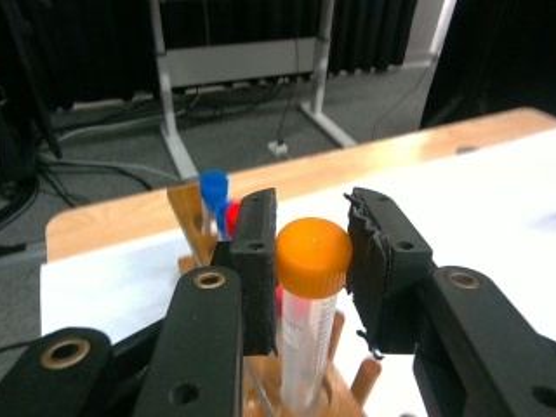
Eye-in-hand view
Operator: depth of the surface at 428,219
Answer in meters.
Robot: 0.39 m or so.
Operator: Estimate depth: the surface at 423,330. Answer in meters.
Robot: 0.07 m, roughly.
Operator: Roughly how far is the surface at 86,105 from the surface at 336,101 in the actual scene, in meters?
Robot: Approximately 1.31 m.
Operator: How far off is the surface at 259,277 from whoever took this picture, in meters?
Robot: Around 0.08 m.
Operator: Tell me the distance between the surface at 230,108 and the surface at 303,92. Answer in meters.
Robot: 0.48 m or so.
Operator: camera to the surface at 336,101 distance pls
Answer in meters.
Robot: 2.11 m, roughly.
